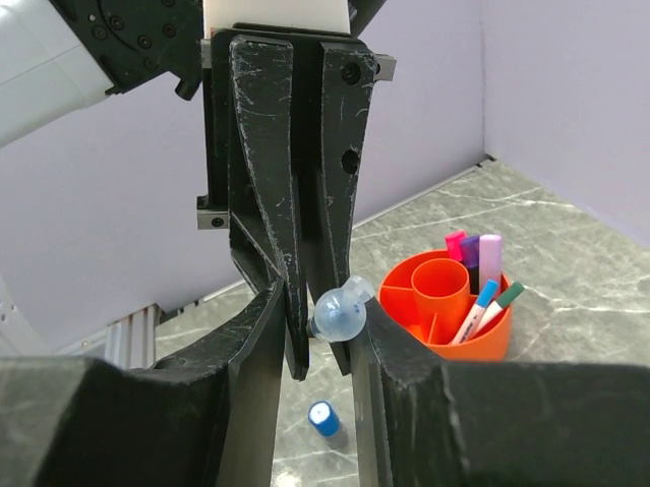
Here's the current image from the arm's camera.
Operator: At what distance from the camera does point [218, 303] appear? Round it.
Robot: The camera is 0.70 meters from point [218, 303].
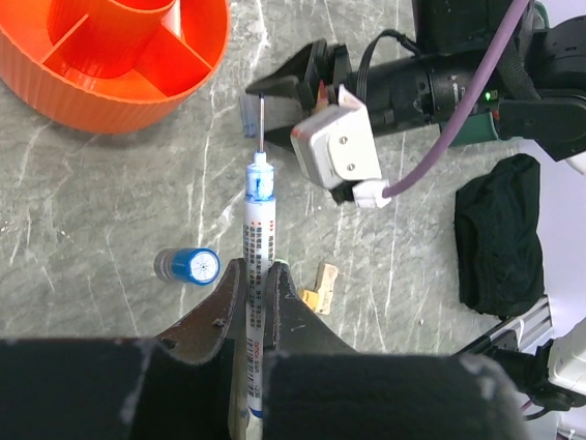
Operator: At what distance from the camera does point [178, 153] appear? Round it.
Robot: The camera is 0.36 meters from point [178, 153].
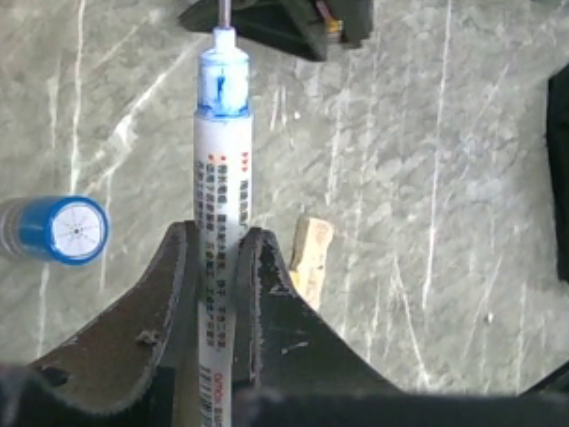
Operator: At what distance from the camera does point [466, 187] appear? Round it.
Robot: The camera is 0.57 meters from point [466, 187].
